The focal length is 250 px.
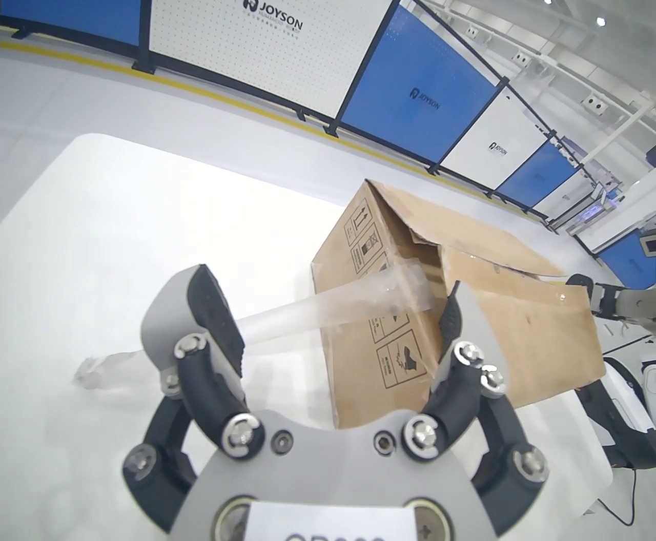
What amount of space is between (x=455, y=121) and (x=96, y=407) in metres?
3.240

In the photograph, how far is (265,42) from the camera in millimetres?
1597

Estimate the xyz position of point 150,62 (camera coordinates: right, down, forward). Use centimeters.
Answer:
(-122.7, -138.8, 150.7)

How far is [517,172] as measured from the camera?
3.472 meters

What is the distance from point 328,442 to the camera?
5.5 centimetres

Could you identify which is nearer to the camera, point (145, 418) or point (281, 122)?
point (145, 418)

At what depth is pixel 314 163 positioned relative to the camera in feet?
5.984

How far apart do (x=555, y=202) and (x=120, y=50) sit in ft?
20.931

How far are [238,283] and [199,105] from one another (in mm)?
1805

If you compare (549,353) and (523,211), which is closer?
(549,353)

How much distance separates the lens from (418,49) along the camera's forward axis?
6.153 feet

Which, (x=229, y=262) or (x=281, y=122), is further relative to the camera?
(x=281, y=122)

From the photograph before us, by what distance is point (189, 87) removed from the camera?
1.600 meters

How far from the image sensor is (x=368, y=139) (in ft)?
8.160

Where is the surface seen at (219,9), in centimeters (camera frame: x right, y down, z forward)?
(-71.5, -161.5, 138.7)

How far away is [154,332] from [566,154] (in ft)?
16.724

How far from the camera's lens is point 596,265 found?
5.149 metres
